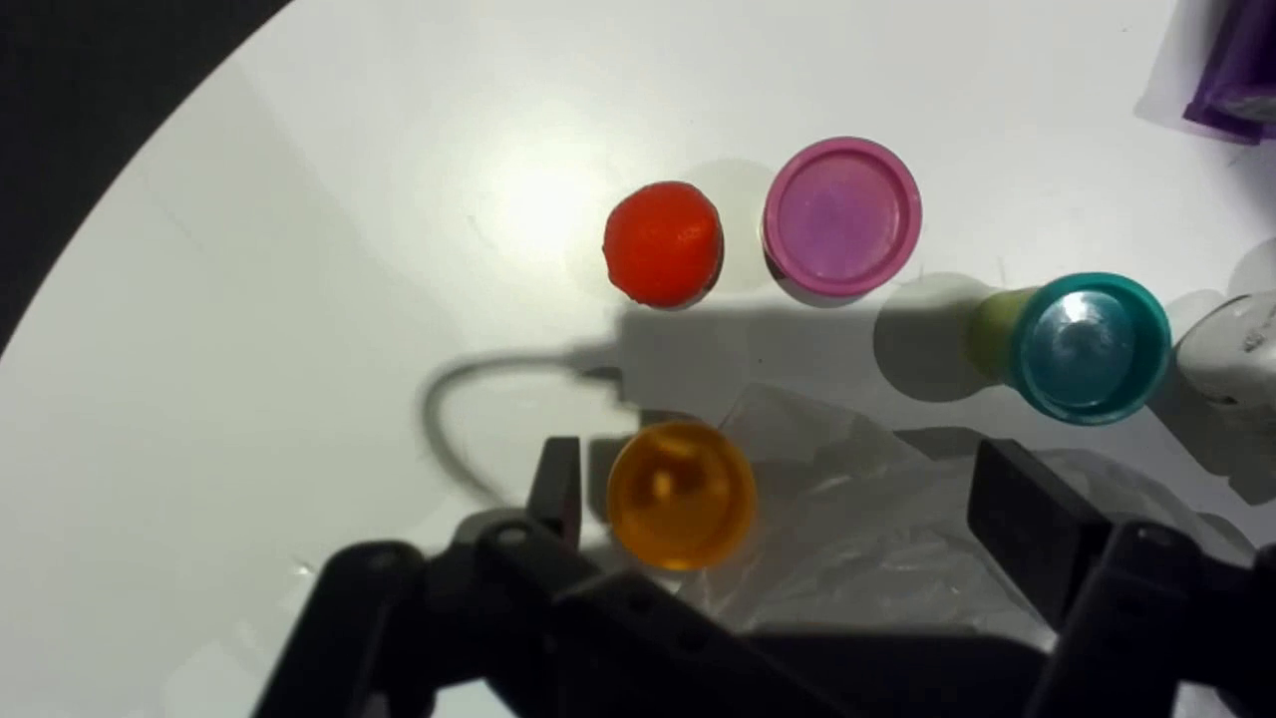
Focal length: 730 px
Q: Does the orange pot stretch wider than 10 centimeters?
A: no
